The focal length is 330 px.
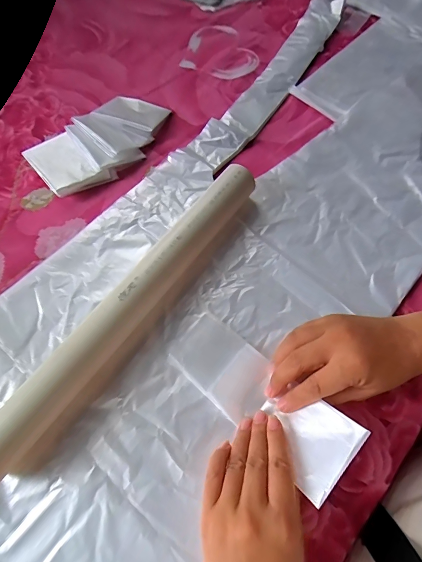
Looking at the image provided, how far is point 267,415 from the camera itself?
27.8cm

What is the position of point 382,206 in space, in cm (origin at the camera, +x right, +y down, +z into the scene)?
(19.7, -8.6, 37.8)

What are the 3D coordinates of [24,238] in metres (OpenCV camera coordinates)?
(-0.207, -0.048, 0.365)

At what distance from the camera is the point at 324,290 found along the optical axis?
33.5cm

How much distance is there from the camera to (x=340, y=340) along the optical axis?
256mm

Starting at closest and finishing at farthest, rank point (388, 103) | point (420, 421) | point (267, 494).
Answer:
point (267, 494), point (420, 421), point (388, 103)

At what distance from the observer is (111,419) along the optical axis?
0.287 metres

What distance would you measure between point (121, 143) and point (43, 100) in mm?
154

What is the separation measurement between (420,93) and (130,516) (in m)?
0.571

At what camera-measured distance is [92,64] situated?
0.480m

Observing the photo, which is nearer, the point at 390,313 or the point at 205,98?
the point at 390,313

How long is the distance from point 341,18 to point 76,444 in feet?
2.169

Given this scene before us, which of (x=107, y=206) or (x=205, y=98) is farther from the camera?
(x=205, y=98)

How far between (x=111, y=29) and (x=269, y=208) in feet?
1.337

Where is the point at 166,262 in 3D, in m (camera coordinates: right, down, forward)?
(-0.042, -0.017, 0.309)

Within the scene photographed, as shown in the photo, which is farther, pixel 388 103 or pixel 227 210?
pixel 388 103

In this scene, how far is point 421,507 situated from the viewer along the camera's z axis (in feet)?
0.886

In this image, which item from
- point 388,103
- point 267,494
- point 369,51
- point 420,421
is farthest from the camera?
point 369,51

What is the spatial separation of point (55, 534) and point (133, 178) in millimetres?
350

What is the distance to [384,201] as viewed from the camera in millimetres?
379

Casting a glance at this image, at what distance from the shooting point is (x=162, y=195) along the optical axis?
38.3 cm

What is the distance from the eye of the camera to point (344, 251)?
35.3 cm

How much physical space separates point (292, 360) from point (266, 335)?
2.10 inches
